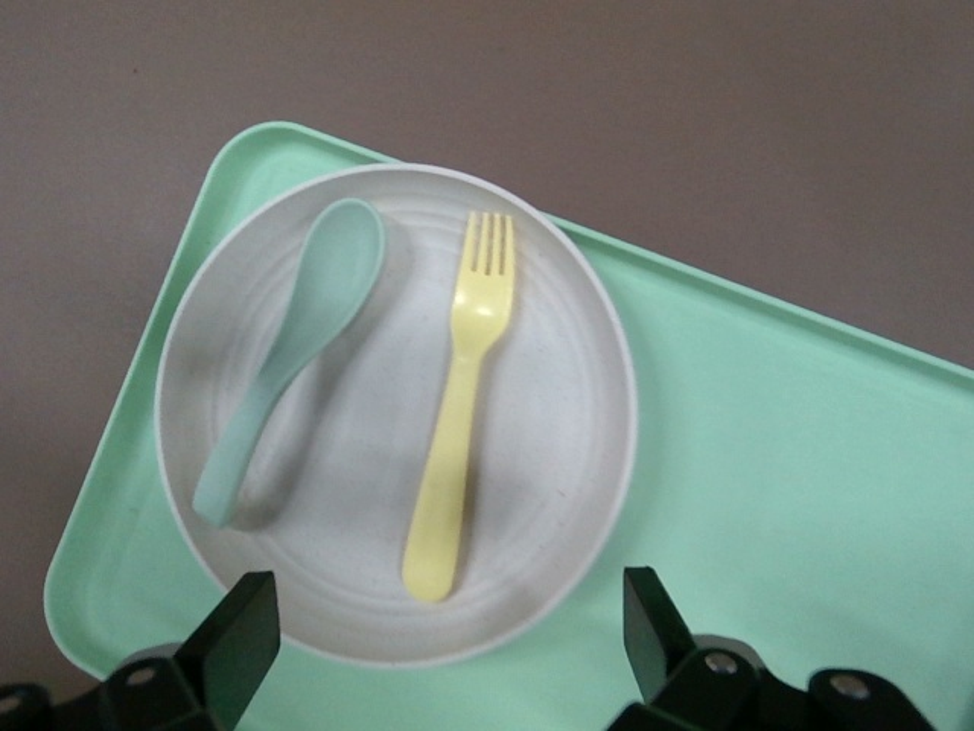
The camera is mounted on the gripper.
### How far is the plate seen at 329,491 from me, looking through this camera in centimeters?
25.2 cm.

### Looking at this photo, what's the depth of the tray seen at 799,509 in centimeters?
22.6 cm.

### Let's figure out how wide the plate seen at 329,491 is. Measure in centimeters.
19.1 cm.

